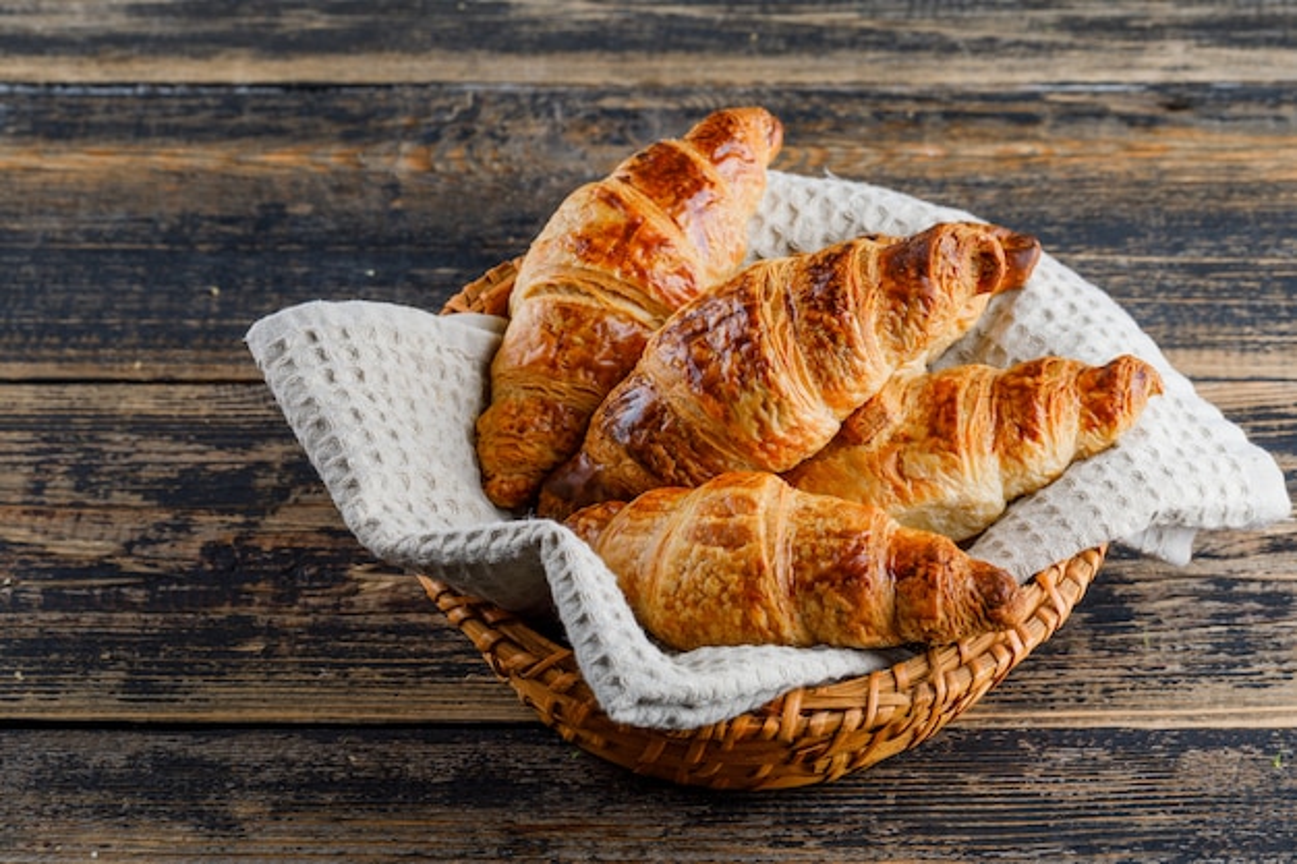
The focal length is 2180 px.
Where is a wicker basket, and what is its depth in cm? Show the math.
Pixel: (782, 722)
Opposite edges: (427, 591), (974, 703)
Size in pixels = √((974 - 427)² + (703 - 591)²) = 558 px
Physical size ≈ 15.6 cm
Depth = focal length × physical size / size in pixels = 2180 × 15.6 / 558 = 60.9 cm
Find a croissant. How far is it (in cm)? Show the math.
Pixel: (784, 357)
Opposite edges: (539, 506), (1028, 237)
Size in pixels = √((1028 - 539)² + (506 - 237)²) = 558 px
Physical size ≈ 16.2 cm
Depth = focal length × physical size / size in pixels = 2180 × 16.2 / 558 = 63.3 cm
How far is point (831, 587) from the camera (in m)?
0.595
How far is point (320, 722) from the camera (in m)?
0.693
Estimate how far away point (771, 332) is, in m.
0.630
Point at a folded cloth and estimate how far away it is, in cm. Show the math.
Pixel: (446, 521)
Opposite edges: (313, 463), (1266, 454)
Size in pixels = √((1266 - 313)² + (463 - 454)²) = 953 px
Physical size ≈ 28.0 cm
Depth = focal length × physical size / size in pixels = 2180 × 28.0 / 953 = 64.1 cm
